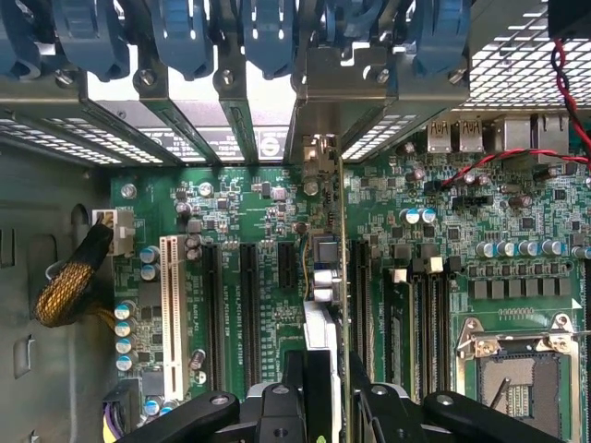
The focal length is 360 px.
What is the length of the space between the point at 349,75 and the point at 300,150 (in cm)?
7.3

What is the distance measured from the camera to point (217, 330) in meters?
0.201

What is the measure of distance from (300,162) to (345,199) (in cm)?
3.3

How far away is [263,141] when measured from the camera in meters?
0.155

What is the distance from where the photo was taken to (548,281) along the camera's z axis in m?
0.211

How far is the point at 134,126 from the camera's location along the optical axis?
0.399 ft

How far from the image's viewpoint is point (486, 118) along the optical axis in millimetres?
188

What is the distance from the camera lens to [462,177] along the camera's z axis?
202mm

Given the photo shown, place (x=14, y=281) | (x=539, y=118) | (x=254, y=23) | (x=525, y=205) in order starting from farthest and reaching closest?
(x=525, y=205) → (x=539, y=118) → (x=14, y=281) → (x=254, y=23)

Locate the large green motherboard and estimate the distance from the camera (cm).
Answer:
[258,204], 20.3 cm

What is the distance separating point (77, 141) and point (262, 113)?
73 mm

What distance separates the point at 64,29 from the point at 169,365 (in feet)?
0.526

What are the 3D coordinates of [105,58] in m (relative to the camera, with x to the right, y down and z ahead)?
(-0.043, -0.038, 0.082)

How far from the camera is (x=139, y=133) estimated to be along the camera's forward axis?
0.130 m

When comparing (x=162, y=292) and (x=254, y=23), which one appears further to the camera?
(x=162, y=292)

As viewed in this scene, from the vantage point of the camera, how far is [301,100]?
0.323 ft

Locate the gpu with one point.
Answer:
[321, 278]

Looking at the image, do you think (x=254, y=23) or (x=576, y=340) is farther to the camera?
(x=576, y=340)

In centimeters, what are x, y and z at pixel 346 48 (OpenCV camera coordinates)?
(1.4, -4.6, 9.5)
